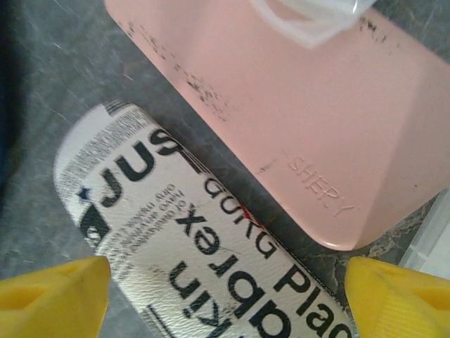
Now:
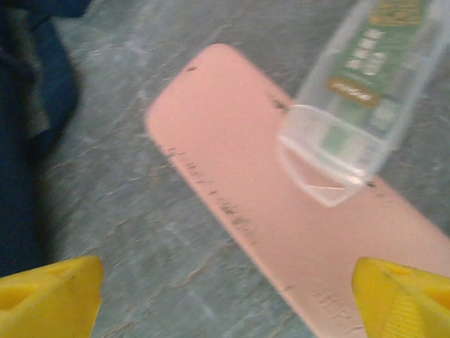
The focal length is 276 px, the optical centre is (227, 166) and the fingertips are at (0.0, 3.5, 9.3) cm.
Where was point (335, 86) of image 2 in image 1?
out of view
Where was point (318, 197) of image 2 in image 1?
[297, 34]
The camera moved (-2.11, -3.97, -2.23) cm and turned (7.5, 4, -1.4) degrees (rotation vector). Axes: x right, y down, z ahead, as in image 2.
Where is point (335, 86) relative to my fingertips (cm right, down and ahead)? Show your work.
Match in image 1: out of view, so can't triangulate
Estimated depth ~ 11.8 cm
Right of the camera = (x - centre x) * depth / focal length = (335 - 227) * 11.8 / 276 = 4.6 cm
Down from the camera = (y - centre y) * depth / focal length = (86 - 166) * 11.8 / 276 = -3.4 cm
From the fingertips = (right, down, depth) - fingertips = (4.6, -3.4, 11.8) - (0.0, 3.5, 9.3) = (4.6, -6.9, 2.5) cm
If I closed now, would that point be between the fingertips? no
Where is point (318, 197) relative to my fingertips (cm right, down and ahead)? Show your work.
Match in image 1: (297, 34)
Lens distortion: small
Without the rotation = (297, 34) rotated by (-7.5, -4, 1.4) degrees = (276, 79)
Parallax in y = 79 - 197 = -118 px
Pixels from centre = 79 - 166 = -87 px
Depth = (focal length * move down - pixels from centre * move ahead) / parallax = (276 * (-3.97) - (-87) * (-2.23)) / (-118) = (-1095.72 - 194.01) / (-118) = -1289.73 / (-118) = 10.9 cm
Right of the camera = (x - centre x) * depth / focal length = (318 - 227) * 10.9 / 276 = 3.6 cm
Down from the camera = (y - centre y) * depth / focal length = (197 - 166) * 10.9 / 276 = 1.2 cm
From the fingertips = (right, down, depth) - fingertips = (3.6, 1.2, 10.9) - (0.0, 3.5, 9.3) = (3.6, -2.3, 1.6) cm
If I closed now, would that point be between the fingertips? no
